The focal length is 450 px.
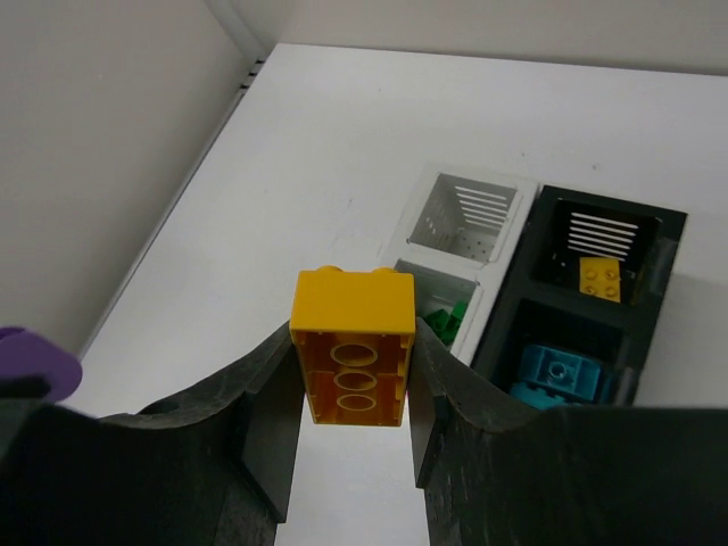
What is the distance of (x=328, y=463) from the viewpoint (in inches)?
18.58

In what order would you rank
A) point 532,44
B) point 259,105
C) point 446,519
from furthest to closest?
point 259,105
point 532,44
point 446,519

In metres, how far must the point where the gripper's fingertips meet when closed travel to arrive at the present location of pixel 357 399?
0.03

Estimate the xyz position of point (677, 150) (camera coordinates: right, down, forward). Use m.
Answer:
(0.331, -0.130, 0.481)

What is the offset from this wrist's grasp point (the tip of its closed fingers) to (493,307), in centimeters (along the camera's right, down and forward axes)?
(9.9, 1.1, 20.2)

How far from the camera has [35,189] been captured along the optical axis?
0.59m

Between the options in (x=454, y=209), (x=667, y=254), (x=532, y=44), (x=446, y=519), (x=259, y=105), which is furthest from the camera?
(x=259, y=105)

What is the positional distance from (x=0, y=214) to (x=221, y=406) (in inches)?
26.49

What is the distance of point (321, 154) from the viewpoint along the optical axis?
2.137 ft

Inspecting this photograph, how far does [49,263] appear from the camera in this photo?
625 mm

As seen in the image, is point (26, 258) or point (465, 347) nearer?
point (465, 347)

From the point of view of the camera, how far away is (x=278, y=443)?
0.10 meters

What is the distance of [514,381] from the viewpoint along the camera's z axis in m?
0.39

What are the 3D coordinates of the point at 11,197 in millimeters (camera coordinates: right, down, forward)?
(-467, -94, 569)

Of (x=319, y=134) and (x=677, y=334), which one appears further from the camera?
(x=319, y=134)

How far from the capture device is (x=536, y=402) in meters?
0.38

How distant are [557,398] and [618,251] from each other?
0.467 ft

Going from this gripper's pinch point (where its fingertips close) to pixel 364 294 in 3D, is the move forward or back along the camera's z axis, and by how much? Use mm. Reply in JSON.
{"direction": "back", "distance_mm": 29}

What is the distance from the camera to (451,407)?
76 millimetres

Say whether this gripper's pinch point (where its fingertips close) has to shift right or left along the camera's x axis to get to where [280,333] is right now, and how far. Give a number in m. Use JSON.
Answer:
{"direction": "left", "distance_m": 0.020}

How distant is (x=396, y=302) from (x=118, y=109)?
0.70m

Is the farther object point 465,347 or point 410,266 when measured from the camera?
point 410,266

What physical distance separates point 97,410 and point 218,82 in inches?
22.10

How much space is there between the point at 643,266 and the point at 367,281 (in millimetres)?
302

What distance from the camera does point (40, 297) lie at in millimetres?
626

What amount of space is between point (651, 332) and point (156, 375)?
568 millimetres

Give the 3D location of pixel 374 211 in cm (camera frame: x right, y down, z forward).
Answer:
(0.1, -7.6, 58.0)
